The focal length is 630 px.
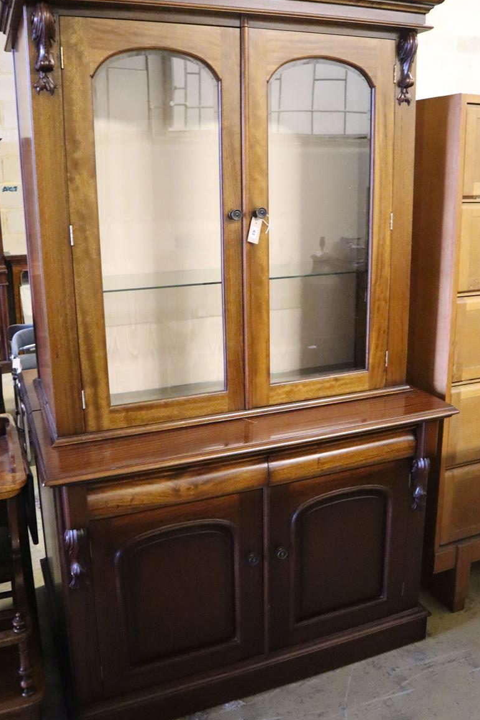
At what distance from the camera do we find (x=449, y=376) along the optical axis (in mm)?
2119

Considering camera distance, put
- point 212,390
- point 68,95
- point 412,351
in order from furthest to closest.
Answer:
point 412,351
point 212,390
point 68,95

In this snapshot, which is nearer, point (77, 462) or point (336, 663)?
point (77, 462)

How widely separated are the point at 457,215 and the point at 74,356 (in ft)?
4.13

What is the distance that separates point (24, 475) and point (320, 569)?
94 cm

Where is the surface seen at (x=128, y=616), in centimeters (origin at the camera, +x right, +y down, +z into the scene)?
(-30, 70, 178)

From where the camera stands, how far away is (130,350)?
1753 millimetres

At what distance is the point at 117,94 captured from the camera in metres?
1.56

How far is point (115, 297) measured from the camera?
1704 millimetres

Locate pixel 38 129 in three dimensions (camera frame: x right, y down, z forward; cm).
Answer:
(-48, -55, 148)

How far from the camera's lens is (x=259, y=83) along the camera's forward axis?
5.47ft

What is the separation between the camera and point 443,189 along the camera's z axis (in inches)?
79.5

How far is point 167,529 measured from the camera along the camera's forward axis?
1.75 meters

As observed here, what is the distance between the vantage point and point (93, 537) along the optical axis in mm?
1675

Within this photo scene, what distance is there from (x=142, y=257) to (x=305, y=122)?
62cm

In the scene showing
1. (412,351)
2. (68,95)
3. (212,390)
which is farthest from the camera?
(412,351)

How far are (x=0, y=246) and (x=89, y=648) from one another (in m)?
3.86

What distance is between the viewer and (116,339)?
5.64 ft

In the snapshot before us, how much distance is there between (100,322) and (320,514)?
0.88 m

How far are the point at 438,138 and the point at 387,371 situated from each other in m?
0.77

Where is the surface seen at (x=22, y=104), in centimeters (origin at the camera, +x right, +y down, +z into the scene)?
(-62, -72, 175)

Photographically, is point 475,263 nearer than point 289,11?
No

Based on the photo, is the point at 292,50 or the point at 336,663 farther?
the point at 336,663
